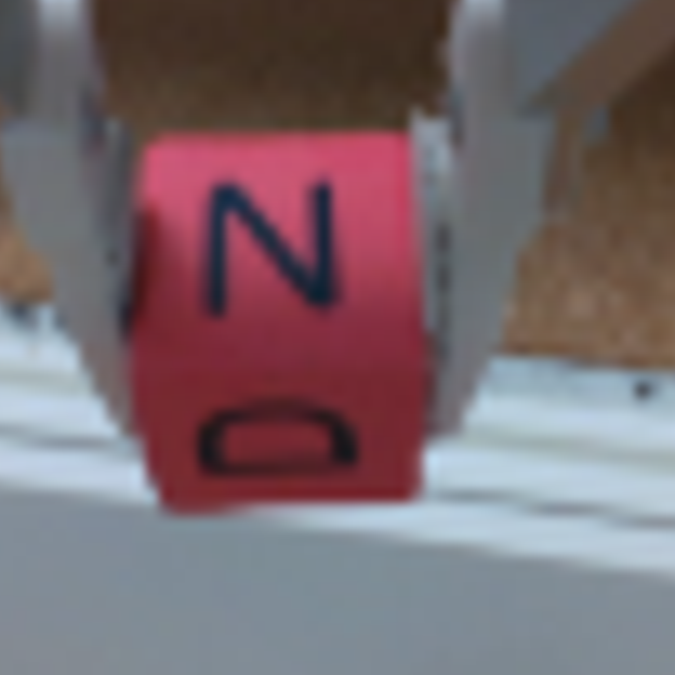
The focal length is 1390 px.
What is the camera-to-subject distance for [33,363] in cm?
28.4

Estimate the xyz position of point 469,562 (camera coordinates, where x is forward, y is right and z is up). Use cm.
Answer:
(25.1, 2.4, -4.1)

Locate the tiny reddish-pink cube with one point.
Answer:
(271, 324)

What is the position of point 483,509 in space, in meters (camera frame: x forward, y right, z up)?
(0.254, 0.027, -0.032)

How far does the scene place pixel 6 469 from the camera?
264 millimetres

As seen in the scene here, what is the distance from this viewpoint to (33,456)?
0.266 metres

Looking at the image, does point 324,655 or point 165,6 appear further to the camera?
point 165,6

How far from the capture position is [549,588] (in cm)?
24.8

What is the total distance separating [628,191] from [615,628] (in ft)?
0.398

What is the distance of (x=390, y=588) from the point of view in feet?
0.836

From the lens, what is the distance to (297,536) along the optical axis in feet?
0.842

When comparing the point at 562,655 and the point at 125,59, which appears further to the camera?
the point at 125,59

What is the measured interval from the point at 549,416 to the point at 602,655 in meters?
0.047

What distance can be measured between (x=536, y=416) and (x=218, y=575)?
6.9 cm

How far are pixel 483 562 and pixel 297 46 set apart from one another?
0.200m

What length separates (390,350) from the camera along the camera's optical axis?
0.578 ft

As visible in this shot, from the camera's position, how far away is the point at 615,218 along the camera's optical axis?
319mm
